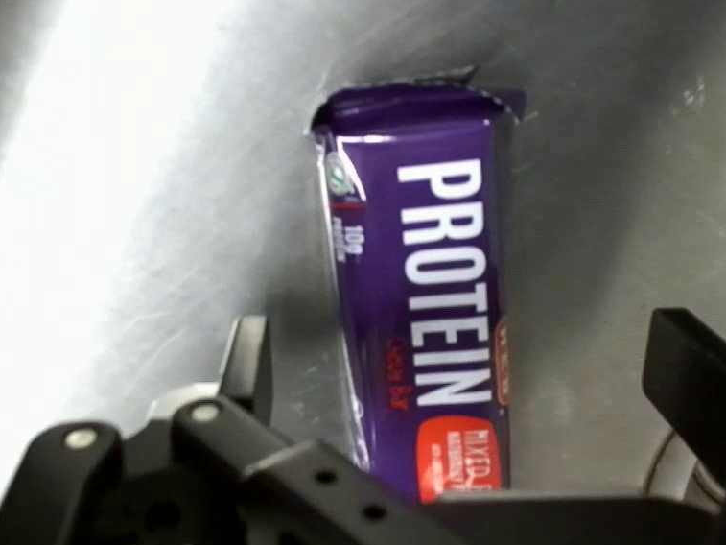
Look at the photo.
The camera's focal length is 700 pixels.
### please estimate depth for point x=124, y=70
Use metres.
Depth: 0.152 metres.

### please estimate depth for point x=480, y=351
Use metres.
Depth: 0.160 metres.

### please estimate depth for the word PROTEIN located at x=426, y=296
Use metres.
Depth: 0.155 metres.

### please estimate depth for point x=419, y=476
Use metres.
Depth: 0.171 metres.

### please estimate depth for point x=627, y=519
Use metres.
Depth: 0.093 metres.

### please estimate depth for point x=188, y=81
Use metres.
Depth: 0.154 metres.

